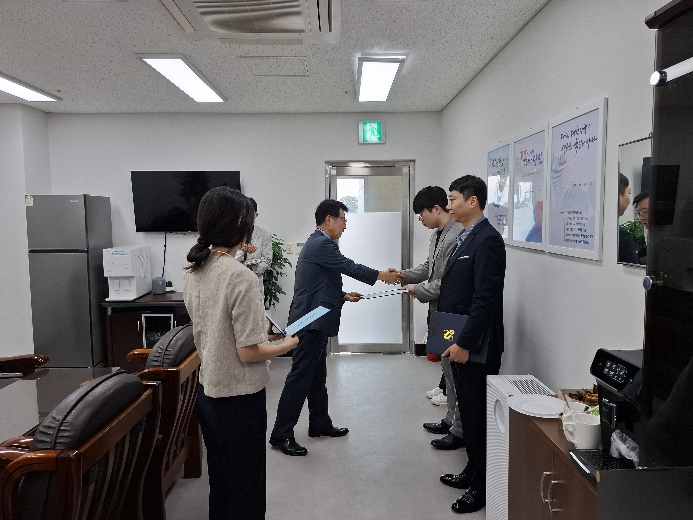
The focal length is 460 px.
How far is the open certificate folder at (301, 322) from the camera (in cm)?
211.6
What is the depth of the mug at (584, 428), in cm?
154.9
